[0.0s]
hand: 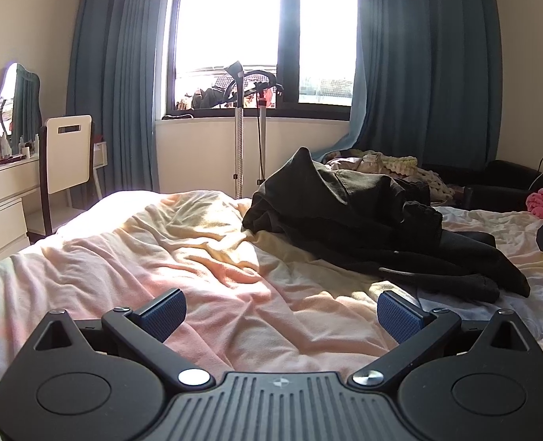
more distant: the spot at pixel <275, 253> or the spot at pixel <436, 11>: The spot at pixel <436, 11>.
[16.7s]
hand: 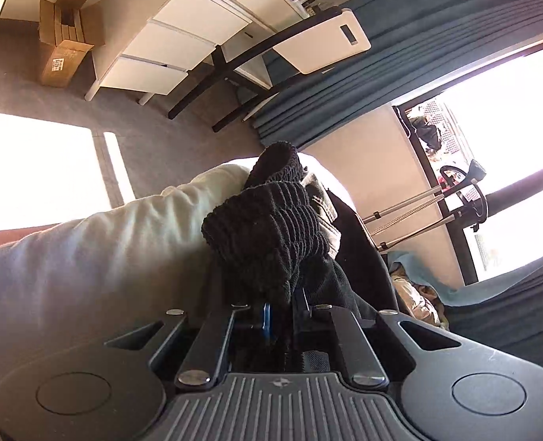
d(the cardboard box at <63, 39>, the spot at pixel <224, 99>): 116.1 cm.
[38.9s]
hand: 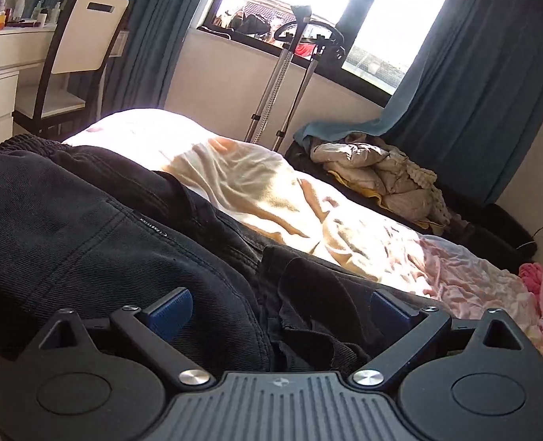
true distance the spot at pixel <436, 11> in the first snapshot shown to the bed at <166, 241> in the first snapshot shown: 214.1 cm.
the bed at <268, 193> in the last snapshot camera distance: 46.7 cm.
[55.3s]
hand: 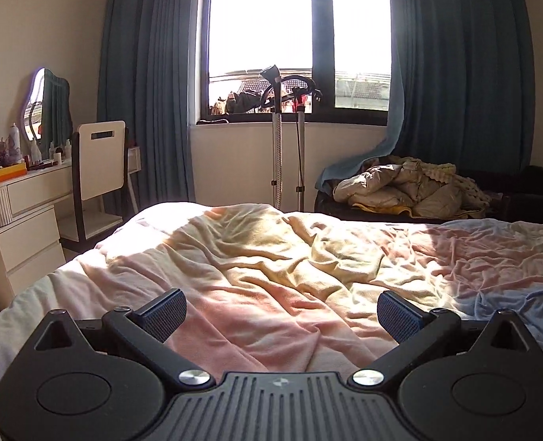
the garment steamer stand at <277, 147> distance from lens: 150.8 cm.
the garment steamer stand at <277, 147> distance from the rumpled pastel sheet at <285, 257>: 110.4 cm.
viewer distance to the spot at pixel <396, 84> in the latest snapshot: 149.4 cm.
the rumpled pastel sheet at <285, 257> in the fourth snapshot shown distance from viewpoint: 49.6 cm.
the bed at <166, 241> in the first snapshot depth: 51.5 cm.
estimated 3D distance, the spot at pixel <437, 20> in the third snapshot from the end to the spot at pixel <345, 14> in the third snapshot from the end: 92.6 cm.
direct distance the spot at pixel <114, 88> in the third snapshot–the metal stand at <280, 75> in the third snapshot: 103.9 cm.
